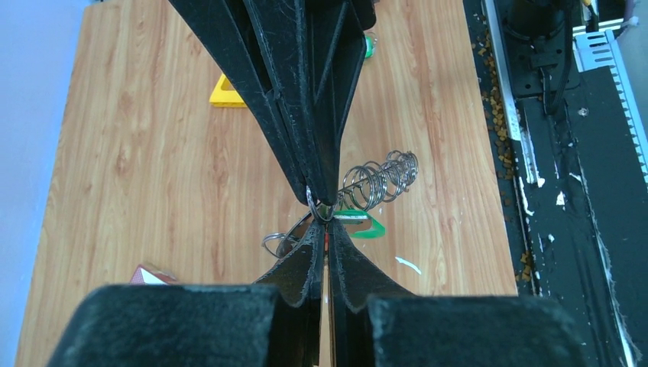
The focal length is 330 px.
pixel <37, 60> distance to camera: 57.8 cm
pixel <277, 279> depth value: 8.2 cm
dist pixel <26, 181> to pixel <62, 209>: 7.4 cm
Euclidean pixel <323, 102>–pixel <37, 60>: 71.1 cm
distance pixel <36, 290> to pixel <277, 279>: 64.6 cm
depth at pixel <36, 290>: 52.0 cm
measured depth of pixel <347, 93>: 14.2 cm
